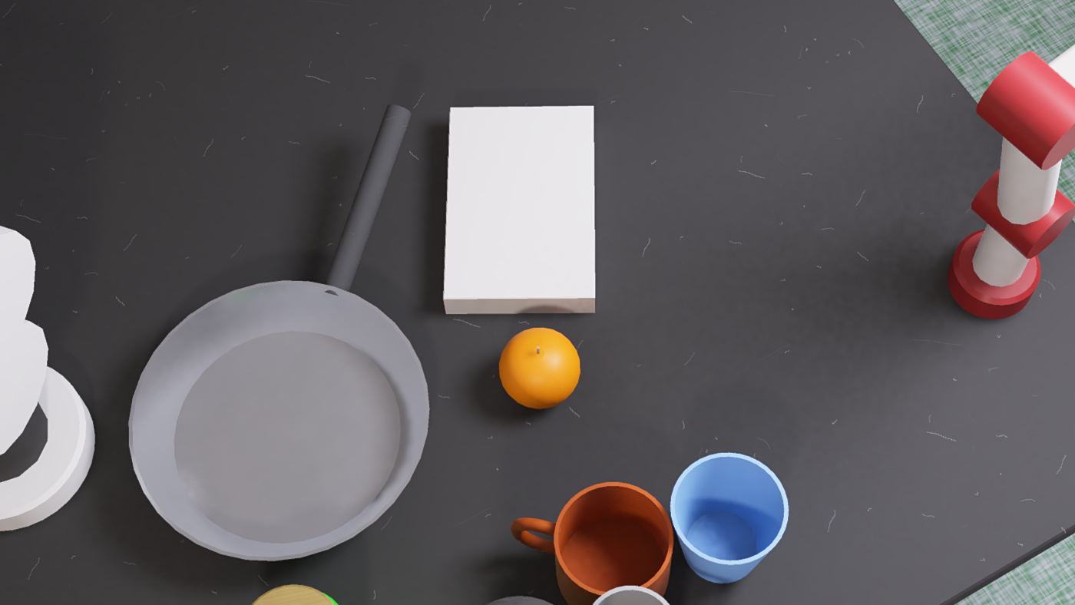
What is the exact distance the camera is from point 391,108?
1.447m

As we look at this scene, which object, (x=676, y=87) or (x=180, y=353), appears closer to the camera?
(x=180, y=353)

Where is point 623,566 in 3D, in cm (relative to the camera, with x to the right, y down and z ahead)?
(6.7, 20.7, 133.9)

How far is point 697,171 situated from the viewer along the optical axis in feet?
4.910

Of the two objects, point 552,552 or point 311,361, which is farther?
point 311,361

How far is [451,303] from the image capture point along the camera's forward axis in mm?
1425

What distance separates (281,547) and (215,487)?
80mm

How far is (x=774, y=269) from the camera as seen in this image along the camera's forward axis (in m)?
1.452

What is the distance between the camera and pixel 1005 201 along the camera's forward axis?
1.273 m

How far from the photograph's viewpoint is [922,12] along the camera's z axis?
232.3cm

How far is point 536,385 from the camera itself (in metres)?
1.356

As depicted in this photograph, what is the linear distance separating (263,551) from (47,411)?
217 mm

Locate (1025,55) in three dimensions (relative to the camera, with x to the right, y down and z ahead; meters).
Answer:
(0.322, -0.163, 1.128)

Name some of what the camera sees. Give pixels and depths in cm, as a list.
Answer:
- mug [605, 542]: 134.8 cm
- box [520, 210]: 145.0 cm

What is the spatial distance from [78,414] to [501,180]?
0.400 metres

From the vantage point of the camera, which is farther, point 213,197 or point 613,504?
point 213,197

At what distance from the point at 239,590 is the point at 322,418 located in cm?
15.5

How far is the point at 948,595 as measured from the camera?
132.5cm
